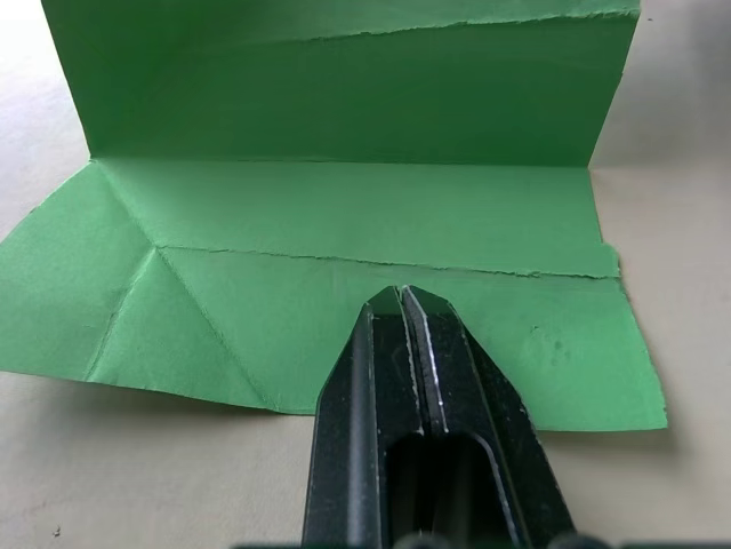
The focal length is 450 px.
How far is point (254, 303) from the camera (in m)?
0.102
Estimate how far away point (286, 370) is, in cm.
9.4
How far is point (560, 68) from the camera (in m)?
0.107
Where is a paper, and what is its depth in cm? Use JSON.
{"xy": [186, 269], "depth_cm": 10.8}
